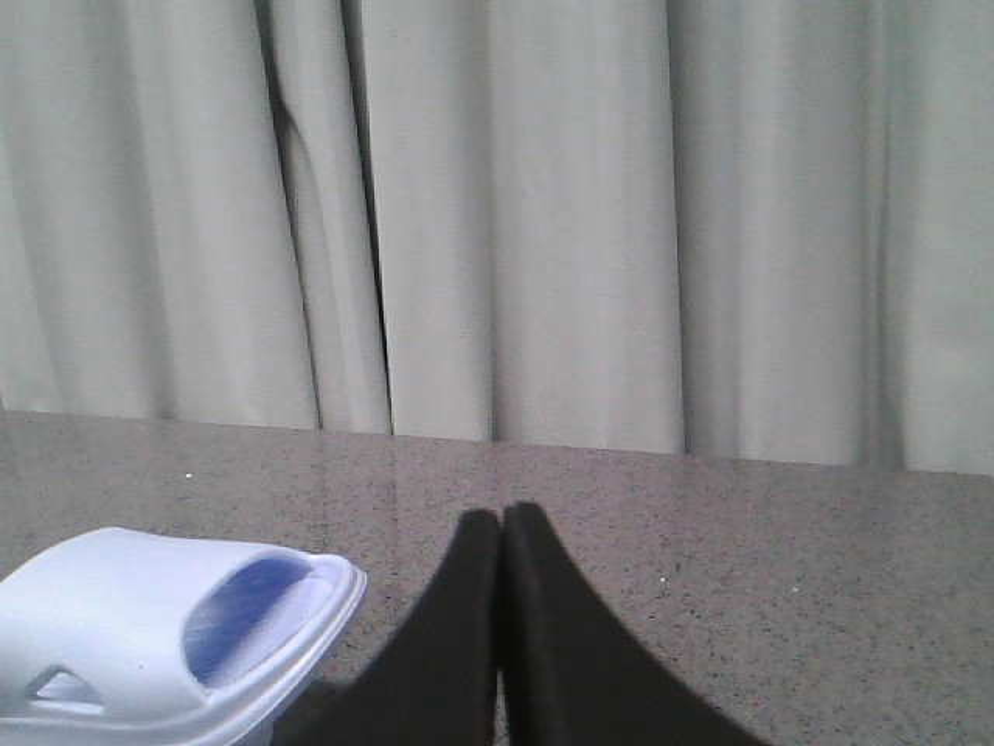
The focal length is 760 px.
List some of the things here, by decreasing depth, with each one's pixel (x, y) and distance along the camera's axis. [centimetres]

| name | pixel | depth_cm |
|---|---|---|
| gray curtain | [754, 229] | 58.7 |
| white plastic scoop | [109, 636] | 25.0 |

